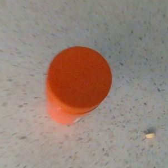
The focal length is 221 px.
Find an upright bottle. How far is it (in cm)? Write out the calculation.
Position in the image: (78, 78)
Opposite edges: (51, 61), (96, 106)
Size in the image = sqrt((96 - 51)**2 + (106 - 61)**2) = 64 px
Physical size ~ 4.9 cm
Depth = focal length * physical size / size in the image = 221 * 4.9 / 64 = 16.9 cm
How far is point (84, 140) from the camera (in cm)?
26.5
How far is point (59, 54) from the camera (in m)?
0.172
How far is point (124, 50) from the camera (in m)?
0.292
